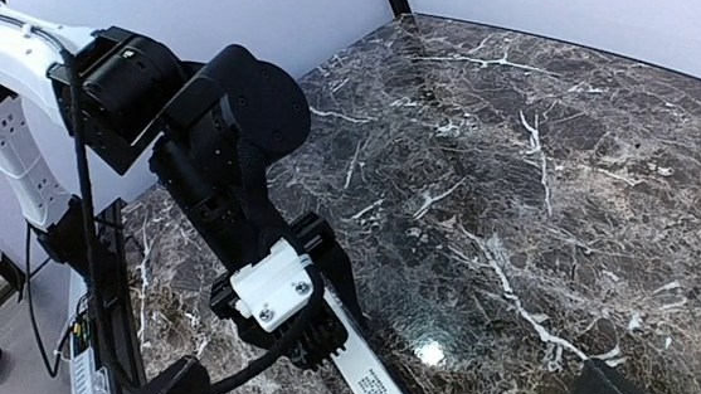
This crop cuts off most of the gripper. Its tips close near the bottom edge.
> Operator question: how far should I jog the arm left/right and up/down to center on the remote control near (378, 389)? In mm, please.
10 mm to the left, 177 mm down
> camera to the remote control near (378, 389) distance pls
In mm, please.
282 mm
